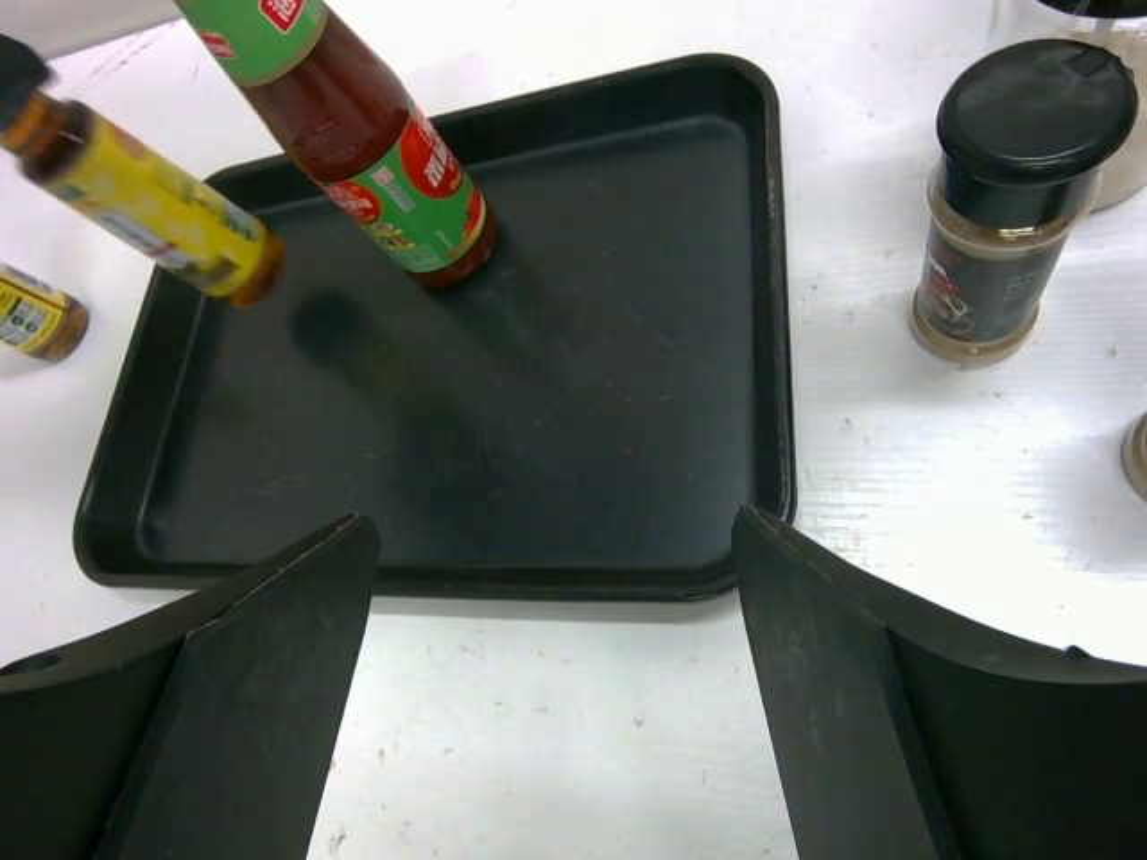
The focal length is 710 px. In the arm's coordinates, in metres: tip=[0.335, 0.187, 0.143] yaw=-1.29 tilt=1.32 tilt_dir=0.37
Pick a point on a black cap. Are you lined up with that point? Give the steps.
Black cap: pixel (1042, 111)
Going straight down, the gripper lands at: (684, 621)
Gap right in the picture ≈ 0.118 m
Gap up in the picture ≈ 0.090 m
Picture right, in the arm's axes = (cos(yaw), sin(yaw)) = (cos(-1.29), sin(-1.29)) = (0.277, -0.961)
Picture up, in the arm's axes = (-sin(yaw), cos(yaw)) = (0.961, 0.277)
Move = gap right · picture right + gap up · picture up = 0.118 · (0.277, -0.961) + 0.090 · (0.961, 0.277) = (0.119, -0.088) m
New position = tip + move = (0.335, 0.187) + (0.119, -0.088) = (0.454, 0.099) m
Length of the move = √(0.119² + (-0.088)²) = 0.148 m
Lined up (within 0.02 m)? 0.148 ≥ 0.02, so no
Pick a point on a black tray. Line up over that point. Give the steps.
Black tray: pixel (556, 429)
Going straight down, the gripper lands at: (684, 621)
Gap right in the picture ≈ -0.047 m
Gap up in the picture ≈ 0.082 m
Picture right, in the arm's axes = (cos(yaw), sin(yaw)) = (cos(-1.29), sin(-1.29)) = (0.277, -0.961)
Picture up, in the arm's axes = (-sin(yaw), cos(yaw)) = (0.961, 0.277)
Move = gap right · picture right + gap up · picture up = -0.047 · (0.277, -0.961) + 0.082 · (0.961, 0.277) = (0.066, 0.068) m
New position = tip + move = (0.335, 0.187) + (0.066, 0.068) = (0.401, 0.255) m
Length of the move = √(0.066² + 0.068²) = 0.095 m
Lined up before moving (within 0.02 m)? 0.095 ≥ 0.02, so no
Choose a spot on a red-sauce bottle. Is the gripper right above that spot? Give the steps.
Red-sauce bottle: pixel (332, 103)
Going straight down, the gripper lands at: (684, 621)
Gap right in the picture ≈ -0.086 m
Gap up in the picture ≈ 0.168 m
Picture right, in the arm's axes = (cos(yaw), sin(yaw)) = (cos(-1.29), sin(-1.29)) = (0.277, -0.961)
Picture up, in the arm's axes = (-sin(yaw), cos(yaw)) = (0.961, 0.277)
Move = gap right · picture right + gap up · picture up = -0.086 · (0.277, -0.961) + 0.168 · (0.961, 0.277) = (0.138, 0.129) m
New position = tip + move = (0.335, 0.187) + (0.138, 0.129) = (0.473, 0.316) m
Length of the move = √(0.138² + 0.129²) = 0.189 m
Lined up (within 0.02 m)? 0.189 ≥ 0.02, so no
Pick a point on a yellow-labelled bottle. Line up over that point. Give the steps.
Yellow-labelled bottle: pixel (74, 151)
Going straight down, the gripper lands at: (684, 621)
Gap right in the picture ≈ -0.187 m
Gap up in the picture ≈ 0.165 m
Picture right, in the arm's axes = (cos(yaw), sin(yaw)) = (cos(-1.29), sin(-1.29)) = (0.277, -0.961)
Picture up, in the arm's axes = (-sin(yaw), cos(yaw)) = (0.961, 0.277)
Move = gap right · picture right + gap up · picture up = -0.187 · (0.277, -0.961) + 0.165 · (0.961, 0.277) = (0.107, 0.225) m
New position = tip + move = (0.335, 0.187) + (0.107, 0.225) = (0.442, 0.412) m
Length of the move = √(0.107² + 0.225²) = 0.249 m
Lined up before moving (within 0.02 m)? 0.249 ≥ 0.02, so no
